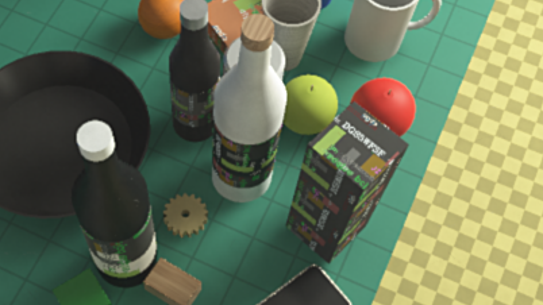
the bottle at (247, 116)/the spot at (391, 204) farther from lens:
the spot at (391, 204)
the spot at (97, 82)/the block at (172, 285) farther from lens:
the spot at (97, 82)
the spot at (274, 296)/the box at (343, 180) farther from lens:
the spot at (274, 296)
